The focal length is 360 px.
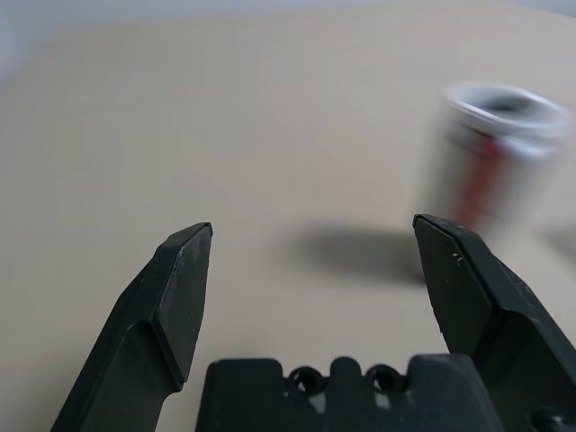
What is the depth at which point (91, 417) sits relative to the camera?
0.061m

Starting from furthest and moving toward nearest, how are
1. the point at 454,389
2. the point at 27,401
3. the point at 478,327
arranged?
the point at 27,401, the point at 478,327, the point at 454,389

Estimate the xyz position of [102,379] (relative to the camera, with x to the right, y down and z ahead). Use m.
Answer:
(-0.035, 0.030, 0.065)

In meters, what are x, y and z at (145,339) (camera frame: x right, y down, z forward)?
(-0.032, 0.027, 0.078)

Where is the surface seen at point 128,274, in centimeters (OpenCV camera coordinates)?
(-11.2, 4.0, 24.4)

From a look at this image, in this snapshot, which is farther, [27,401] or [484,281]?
[27,401]

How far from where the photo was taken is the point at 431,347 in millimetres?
198

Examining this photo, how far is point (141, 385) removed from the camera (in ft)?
0.252

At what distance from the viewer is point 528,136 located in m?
0.163

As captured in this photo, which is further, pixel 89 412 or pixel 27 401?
pixel 27 401

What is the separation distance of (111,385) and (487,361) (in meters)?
0.078

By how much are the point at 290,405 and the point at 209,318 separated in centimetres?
17.2

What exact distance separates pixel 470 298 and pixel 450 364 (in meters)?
0.028

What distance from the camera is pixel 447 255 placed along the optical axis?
0.315ft

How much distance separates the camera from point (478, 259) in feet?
0.282

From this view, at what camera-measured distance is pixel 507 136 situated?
0.163 m

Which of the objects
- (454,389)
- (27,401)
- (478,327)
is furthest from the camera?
(27,401)

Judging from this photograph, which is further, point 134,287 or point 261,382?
point 134,287

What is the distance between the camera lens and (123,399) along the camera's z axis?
7.0cm

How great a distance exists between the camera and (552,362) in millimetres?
63

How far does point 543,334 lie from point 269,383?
5.1 cm

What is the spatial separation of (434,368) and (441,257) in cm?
4.6

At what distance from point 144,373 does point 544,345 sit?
0.081 metres
